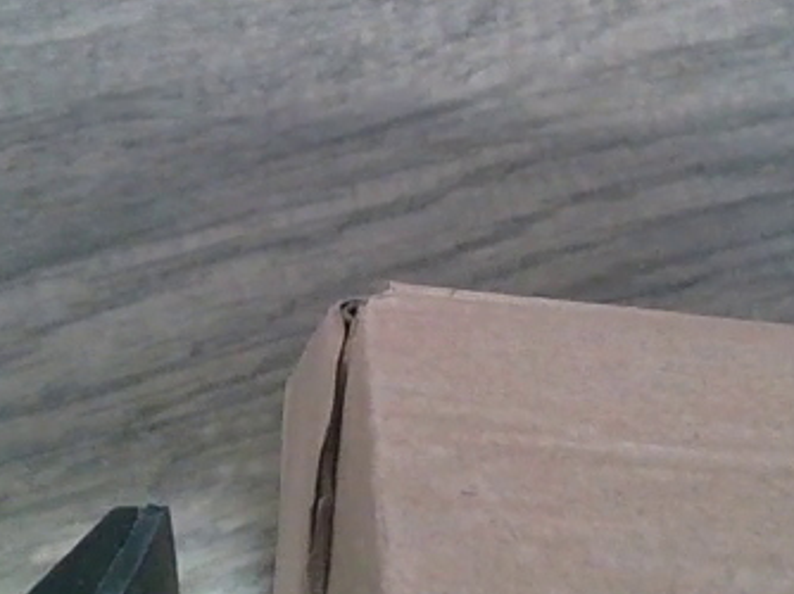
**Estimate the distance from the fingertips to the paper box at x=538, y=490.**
29 millimeters

